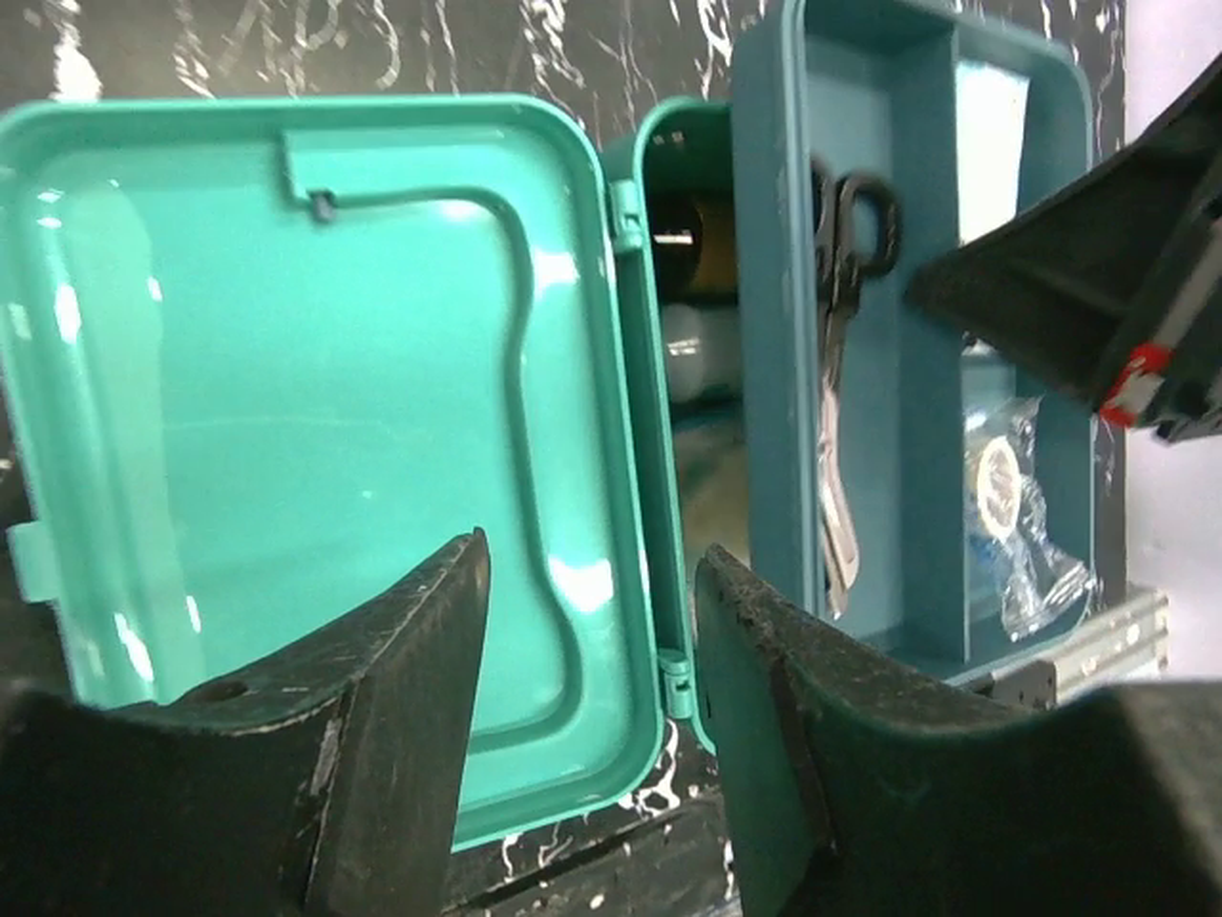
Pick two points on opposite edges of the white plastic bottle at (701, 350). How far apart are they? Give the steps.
Real size: about 3.9 cm
Opposite edges: (699, 308), (705, 396)
Size in the image = sqrt((705 - 699)^2 + (396 - 308)^2) = 88 px
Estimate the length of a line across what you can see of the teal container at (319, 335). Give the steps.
Real size: about 21.7 cm
Opposite edges: (516, 95), (610, 802)
Size in the image = sqrt((610 - 516)^2 + (802 - 95)^2) = 713 px
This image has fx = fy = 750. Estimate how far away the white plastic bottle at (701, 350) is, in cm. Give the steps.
Depth = focal length * real size / size in the image = 750 * 3.9 / 88 = 33.2 cm
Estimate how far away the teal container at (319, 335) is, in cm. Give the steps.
Depth = focal length * real size / size in the image = 750 * 21.7 / 713 = 22.8 cm
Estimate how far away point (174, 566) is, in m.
0.210
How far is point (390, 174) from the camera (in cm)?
21.4
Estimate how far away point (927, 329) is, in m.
0.255
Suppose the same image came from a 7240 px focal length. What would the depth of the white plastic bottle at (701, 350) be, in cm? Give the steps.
Depth = focal length * real size / size in the image = 7240 * 3.9 / 88 = 320.9 cm
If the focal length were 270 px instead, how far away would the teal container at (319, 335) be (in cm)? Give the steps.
Depth = focal length * real size / size in the image = 270 * 21.7 / 713 = 8.2 cm
